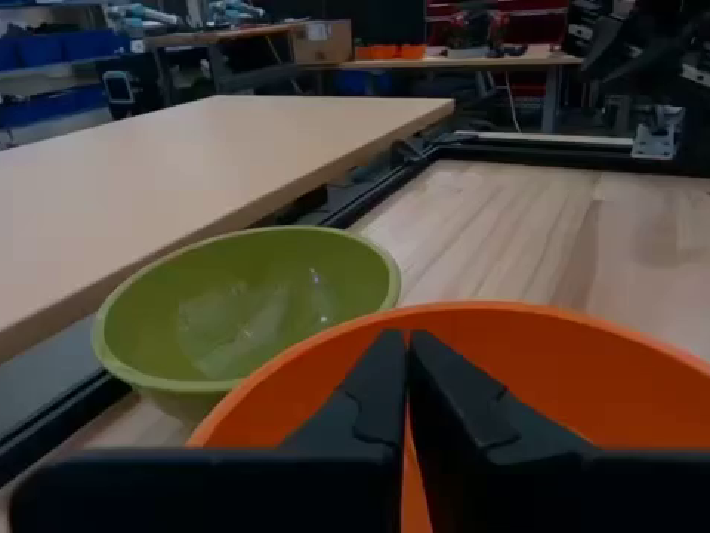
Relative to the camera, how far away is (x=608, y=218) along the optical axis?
52.8cm

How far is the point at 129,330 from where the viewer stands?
0.31 m

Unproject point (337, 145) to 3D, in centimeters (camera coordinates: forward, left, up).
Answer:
(77.6, 2.7, 19.4)

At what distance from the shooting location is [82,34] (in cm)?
351.7

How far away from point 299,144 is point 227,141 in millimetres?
156

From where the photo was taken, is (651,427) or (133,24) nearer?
(651,427)

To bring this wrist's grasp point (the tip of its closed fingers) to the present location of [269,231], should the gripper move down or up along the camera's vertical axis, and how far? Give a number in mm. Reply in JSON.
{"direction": "up", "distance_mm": 49}

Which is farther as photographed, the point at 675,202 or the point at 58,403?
the point at 675,202

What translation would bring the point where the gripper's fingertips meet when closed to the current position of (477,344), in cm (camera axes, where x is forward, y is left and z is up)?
(14.0, -5.0, -2.1)

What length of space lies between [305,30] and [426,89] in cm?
91.6

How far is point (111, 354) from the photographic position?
264mm

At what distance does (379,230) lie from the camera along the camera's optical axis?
0.57 m

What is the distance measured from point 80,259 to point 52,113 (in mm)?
3929

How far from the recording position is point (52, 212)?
0.62m

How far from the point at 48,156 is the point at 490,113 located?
3.10 meters

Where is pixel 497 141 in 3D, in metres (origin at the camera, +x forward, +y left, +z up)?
(0.775, -0.234, 0.204)

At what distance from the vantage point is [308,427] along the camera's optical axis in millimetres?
64

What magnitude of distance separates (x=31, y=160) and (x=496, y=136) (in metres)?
0.83

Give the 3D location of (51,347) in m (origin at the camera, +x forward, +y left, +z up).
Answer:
(0.409, 0.256, -0.068)

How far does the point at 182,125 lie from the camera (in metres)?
1.05

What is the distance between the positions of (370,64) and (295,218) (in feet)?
8.71

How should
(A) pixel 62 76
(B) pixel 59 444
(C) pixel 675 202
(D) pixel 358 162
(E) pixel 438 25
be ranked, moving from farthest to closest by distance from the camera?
(A) pixel 62 76
(E) pixel 438 25
(D) pixel 358 162
(C) pixel 675 202
(B) pixel 59 444

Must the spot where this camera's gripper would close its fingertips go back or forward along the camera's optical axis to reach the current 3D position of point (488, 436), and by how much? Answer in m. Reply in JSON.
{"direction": "back", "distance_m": 0.048}

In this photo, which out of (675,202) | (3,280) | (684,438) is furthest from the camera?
(675,202)

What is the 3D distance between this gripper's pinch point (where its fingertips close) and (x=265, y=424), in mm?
124

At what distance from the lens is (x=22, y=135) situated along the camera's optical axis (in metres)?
3.52

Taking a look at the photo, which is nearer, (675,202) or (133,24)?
(675,202)
